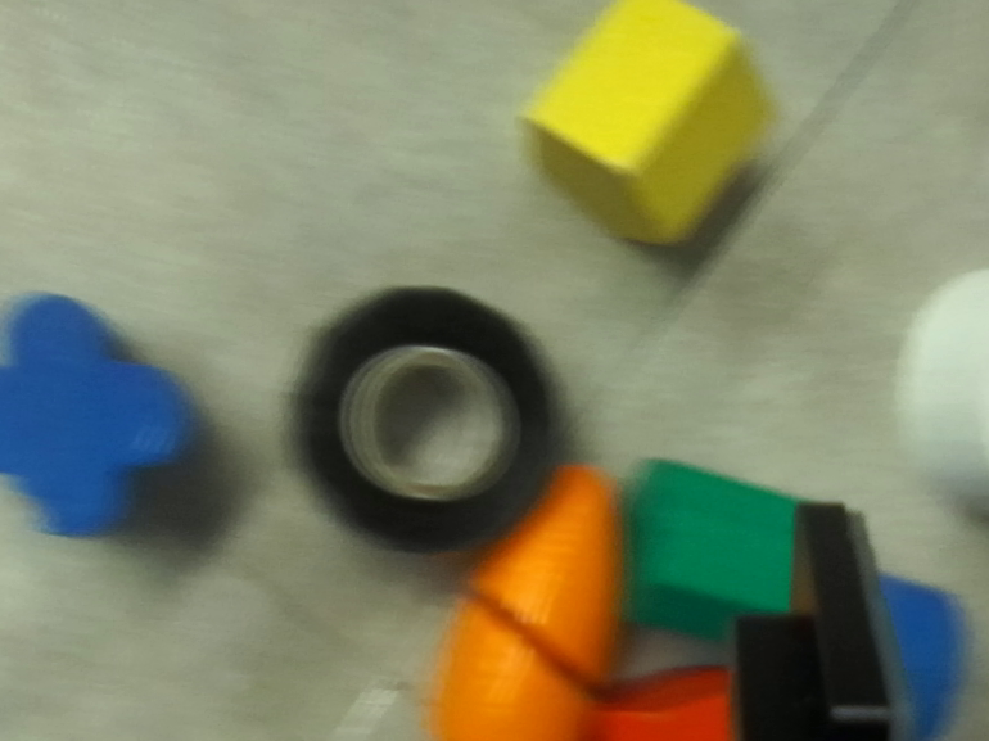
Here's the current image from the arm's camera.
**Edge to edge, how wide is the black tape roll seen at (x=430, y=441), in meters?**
0.053

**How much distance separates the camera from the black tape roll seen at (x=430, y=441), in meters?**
0.288

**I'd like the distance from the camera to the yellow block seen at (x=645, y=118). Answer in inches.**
11.3

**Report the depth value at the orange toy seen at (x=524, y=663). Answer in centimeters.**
29.0

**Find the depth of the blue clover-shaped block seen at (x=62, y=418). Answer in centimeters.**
25.1

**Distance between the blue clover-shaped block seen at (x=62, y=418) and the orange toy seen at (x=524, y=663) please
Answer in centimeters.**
10.2

